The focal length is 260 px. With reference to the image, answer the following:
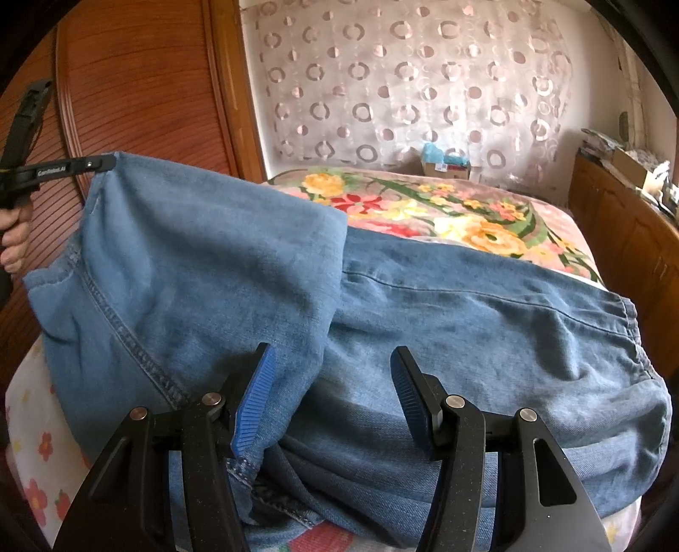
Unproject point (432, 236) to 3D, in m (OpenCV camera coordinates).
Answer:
(0.305, -0.135, 0.745)

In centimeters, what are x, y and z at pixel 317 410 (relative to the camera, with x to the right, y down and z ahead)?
(-0.7, 6.4, 11.6)

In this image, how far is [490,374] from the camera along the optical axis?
5.12 inches

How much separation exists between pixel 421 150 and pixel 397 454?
6.197ft

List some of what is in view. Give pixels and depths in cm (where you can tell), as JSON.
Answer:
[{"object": "flowered sheet", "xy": [37, 446]}, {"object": "folded-over leg", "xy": [204, 272], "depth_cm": 15.2}]

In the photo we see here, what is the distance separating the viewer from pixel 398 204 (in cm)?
92.7

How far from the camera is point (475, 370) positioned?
0.14 meters

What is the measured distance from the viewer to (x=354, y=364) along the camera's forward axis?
0.14 metres

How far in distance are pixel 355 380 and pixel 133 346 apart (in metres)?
0.13

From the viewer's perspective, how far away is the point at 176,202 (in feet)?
0.58

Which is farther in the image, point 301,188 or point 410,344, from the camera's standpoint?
point 301,188

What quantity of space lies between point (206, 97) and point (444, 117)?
4.715 feet

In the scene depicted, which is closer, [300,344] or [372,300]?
[300,344]

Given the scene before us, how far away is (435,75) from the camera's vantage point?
3.905 feet

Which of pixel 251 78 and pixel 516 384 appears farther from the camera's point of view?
pixel 251 78

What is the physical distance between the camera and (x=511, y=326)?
0.15 metres

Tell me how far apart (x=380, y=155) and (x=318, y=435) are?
1.92m

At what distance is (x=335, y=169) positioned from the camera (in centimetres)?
122.7
